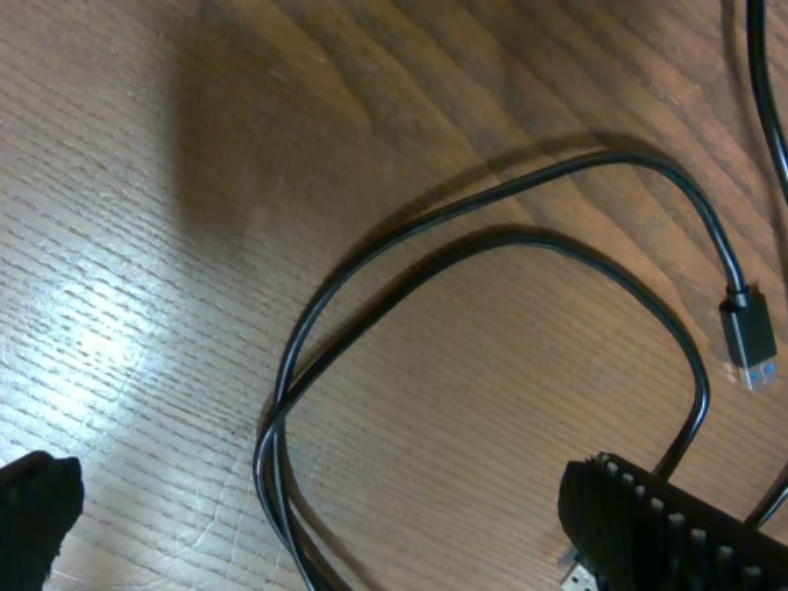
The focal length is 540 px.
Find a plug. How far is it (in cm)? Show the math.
Position in the image: (744, 311)
Edge pixels: (727, 344), (772, 334)
Size in the image = sqrt((772 - 727)^2 + (344 - 334)^2) = 46 px
Real size: about 1.7 cm
Depth = focal length * real size / size in the image = 540 * 1.7 / 46 = 20.0 cm
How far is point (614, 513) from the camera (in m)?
0.085
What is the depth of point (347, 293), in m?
0.180
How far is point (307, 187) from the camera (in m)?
0.168
